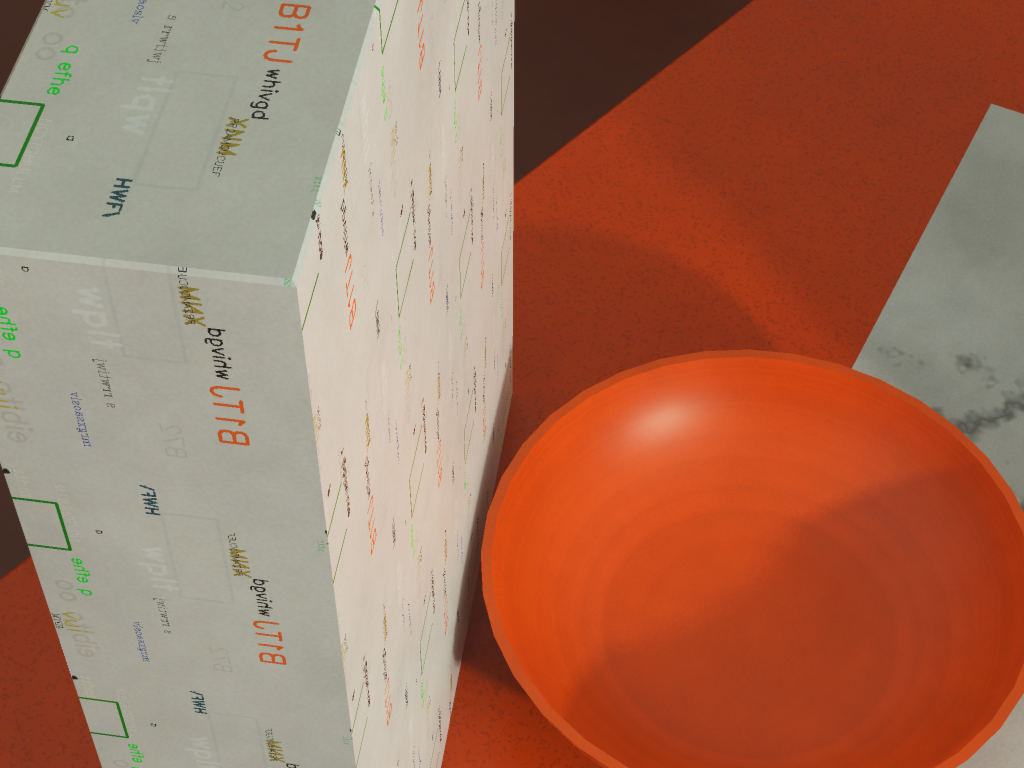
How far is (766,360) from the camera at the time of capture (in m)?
0.586

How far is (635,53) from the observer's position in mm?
1755

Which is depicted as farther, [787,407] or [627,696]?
[787,407]

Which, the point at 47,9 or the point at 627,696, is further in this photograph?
the point at 627,696

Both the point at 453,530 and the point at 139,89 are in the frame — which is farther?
the point at 453,530

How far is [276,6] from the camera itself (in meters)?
0.310

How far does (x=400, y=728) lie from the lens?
0.441m

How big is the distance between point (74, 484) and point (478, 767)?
0.814 ft

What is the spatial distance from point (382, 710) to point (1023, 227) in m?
0.362

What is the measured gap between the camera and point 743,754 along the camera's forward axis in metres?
0.537

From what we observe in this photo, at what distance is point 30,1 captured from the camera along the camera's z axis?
1.800 metres

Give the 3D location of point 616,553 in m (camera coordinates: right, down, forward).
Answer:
(0.032, 0.051, 0.579)

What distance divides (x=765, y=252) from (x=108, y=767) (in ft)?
1.136

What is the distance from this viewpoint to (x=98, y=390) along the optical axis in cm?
29.7

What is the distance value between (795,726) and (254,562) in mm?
258

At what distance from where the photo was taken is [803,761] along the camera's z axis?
53.4 centimetres

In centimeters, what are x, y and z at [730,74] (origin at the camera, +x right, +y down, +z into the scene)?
(8.3, -11.8, 72.8)

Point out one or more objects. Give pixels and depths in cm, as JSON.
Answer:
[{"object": "bowl", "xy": [758, 571], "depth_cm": 57.7}]
